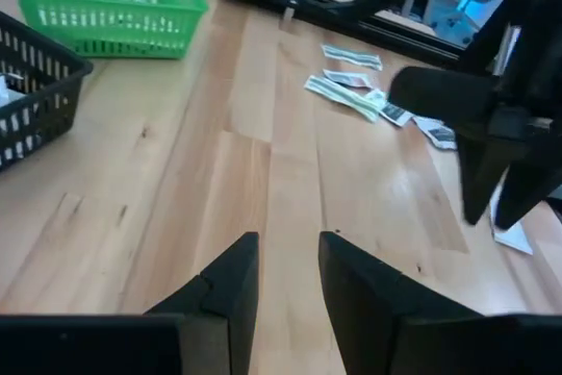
- L/R of the green bin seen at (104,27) w.r.t. gripper: left
- vertical error from the gripper axis to the green bin, wrist view: up: 3.5 inches
- the green bin forward separation from the jaw tips along the approach axis: 8.6 inches
